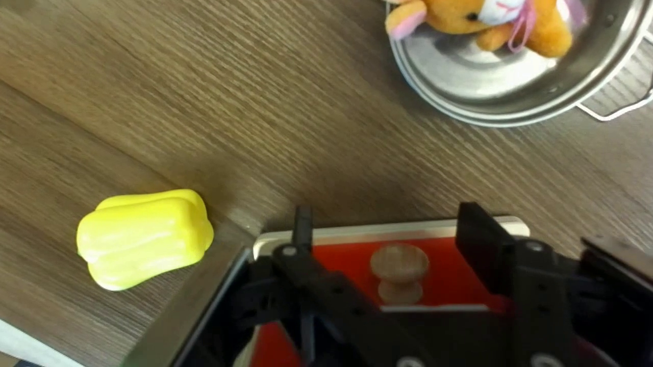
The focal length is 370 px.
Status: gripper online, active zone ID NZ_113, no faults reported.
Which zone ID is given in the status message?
NZ_113
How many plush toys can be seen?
One
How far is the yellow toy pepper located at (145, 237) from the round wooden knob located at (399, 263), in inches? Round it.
About 5 in
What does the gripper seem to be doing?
Reaching for a knobbed lid
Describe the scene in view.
A black gripper reaches over a red object with a pale rim and a round knob on a brown wood-grain surface. A shiny yellow toy pepper lies to the left. At the top right, an orange plush toy sits in a silver metal pan.
